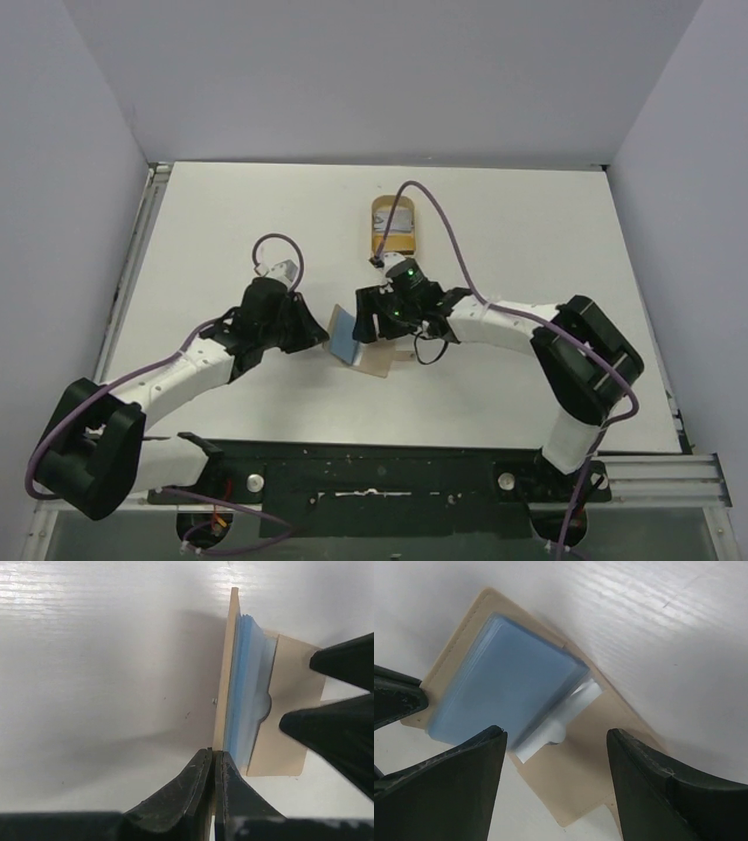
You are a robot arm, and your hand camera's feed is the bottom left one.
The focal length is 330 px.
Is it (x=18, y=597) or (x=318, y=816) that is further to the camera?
(x=318, y=816)

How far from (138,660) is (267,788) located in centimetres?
14.2

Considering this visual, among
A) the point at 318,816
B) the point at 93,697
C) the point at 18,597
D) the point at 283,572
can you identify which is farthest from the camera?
the point at 318,816

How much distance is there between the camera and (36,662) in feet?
0.535

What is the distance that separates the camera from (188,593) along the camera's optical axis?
193 millimetres

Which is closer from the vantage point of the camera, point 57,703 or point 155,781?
point 57,703

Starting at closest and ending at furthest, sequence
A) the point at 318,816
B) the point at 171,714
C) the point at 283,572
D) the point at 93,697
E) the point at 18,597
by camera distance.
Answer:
1. the point at 18,597
2. the point at 93,697
3. the point at 171,714
4. the point at 283,572
5. the point at 318,816

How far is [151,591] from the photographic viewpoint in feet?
0.600

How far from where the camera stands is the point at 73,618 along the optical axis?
16.8 centimetres

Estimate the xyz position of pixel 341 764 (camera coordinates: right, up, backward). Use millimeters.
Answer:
(81, -33, -161)

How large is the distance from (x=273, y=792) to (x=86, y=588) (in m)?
0.194

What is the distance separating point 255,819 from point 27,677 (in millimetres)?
155

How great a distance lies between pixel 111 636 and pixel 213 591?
2.68 inches

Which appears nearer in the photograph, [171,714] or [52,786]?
[52,786]

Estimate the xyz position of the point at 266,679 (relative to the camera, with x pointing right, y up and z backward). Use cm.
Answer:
(5.6, 1.5, -22.2)

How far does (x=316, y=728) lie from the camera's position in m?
0.158

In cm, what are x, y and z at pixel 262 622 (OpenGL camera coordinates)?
(5.2, 5.3, -22.0)

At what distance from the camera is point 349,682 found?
0.690ft

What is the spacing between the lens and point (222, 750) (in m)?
0.146

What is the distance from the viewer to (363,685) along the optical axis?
20.6 cm

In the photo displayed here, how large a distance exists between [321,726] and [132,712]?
103 mm

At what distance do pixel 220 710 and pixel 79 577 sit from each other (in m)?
0.094

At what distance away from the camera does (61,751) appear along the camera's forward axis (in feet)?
0.572
